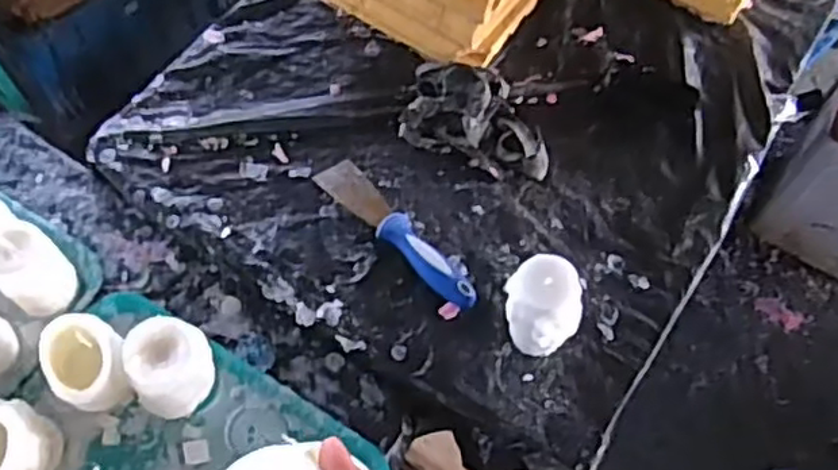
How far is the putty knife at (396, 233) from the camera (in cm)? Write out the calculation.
Edges: (328, 168), (475, 302)
Actual size across the view ≈ 19.8 cm
Apparent size = √((475 - 328)² + (302 - 168)²) = 199 px
Focal length ≈ 810 px
Distance = focal length × actual size / apparent size = 810 × 19.8 / 199 = 80.6 cm
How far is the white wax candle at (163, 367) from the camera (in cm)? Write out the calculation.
Edges: (168, 315), (168, 419)
Actual size across the view ≈ 9.4 cm
Apparent size = 419 - 315 = 104 px
Distance = focal length × actual size / apparent size = 810 × 9.4 / 104 = 73.2 cm
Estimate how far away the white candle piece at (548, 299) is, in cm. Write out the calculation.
Edges: (543, 253), (543, 356)
Actual size across the view ≈ 9.2 cm
Apparent size = 356 - 253 = 103 px
Distance = focal length × actual size / apparent size = 810 × 9.2 / 103 = 72.3 cm
